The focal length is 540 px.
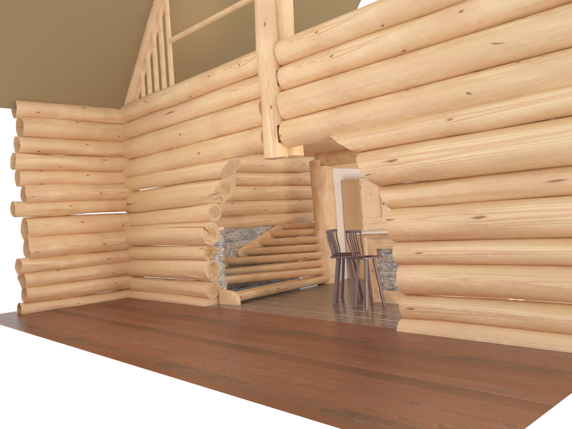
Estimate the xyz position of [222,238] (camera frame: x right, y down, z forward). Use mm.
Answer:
(-1274, 484, 10892)

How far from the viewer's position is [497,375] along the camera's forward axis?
5.06 m

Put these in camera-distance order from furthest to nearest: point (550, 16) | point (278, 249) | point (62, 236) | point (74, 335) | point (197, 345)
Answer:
point (278, 249)
point (62, 236)
point (74, 335)
point (197, 345)
point (550, 16)

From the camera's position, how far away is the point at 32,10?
34.1ft

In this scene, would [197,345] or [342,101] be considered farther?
[342,101]

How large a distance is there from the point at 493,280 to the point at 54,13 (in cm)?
941

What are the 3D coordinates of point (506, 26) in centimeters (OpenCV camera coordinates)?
(248, -211, 610)

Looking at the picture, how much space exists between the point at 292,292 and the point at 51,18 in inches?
286

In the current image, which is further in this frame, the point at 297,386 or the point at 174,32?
the point at 174,32

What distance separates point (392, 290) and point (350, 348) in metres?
3.23

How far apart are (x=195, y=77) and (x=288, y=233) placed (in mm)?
4463

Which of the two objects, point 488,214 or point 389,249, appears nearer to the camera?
point 488,214

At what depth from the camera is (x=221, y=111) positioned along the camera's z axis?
32.8 feet

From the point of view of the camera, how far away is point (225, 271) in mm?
11746

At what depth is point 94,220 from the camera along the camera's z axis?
12.3 meters

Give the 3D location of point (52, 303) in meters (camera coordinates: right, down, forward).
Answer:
(-4.92, 1.88, 11.55)

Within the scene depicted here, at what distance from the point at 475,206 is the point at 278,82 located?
398cm

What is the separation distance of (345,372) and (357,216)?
778 centimetres

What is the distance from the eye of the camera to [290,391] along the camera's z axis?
5011 mm

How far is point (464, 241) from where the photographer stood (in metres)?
6.62

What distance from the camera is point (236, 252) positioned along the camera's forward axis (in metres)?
12.7

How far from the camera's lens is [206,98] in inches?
408

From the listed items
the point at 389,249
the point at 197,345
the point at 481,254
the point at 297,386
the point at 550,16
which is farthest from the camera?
the point at 389,249
